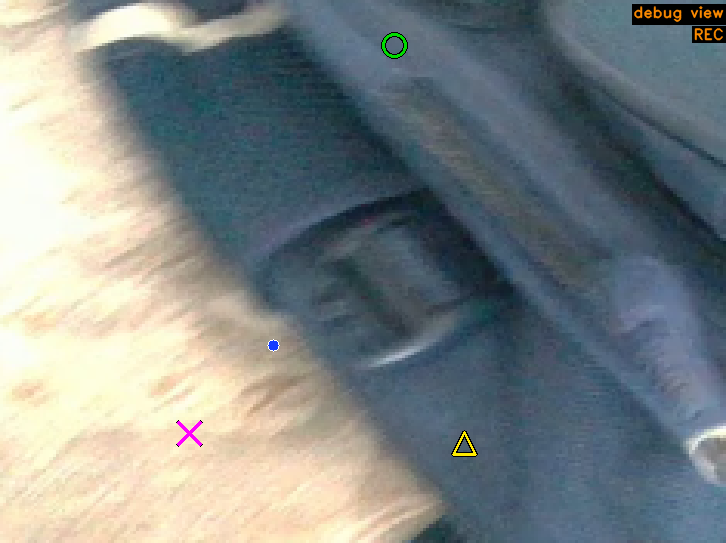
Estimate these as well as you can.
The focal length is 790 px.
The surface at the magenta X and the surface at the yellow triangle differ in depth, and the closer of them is the surface at the yellow triangle.
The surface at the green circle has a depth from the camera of 0.17 metres.
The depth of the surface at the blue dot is 0.22 metres.
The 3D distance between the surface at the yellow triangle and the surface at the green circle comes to 0.09 metres.
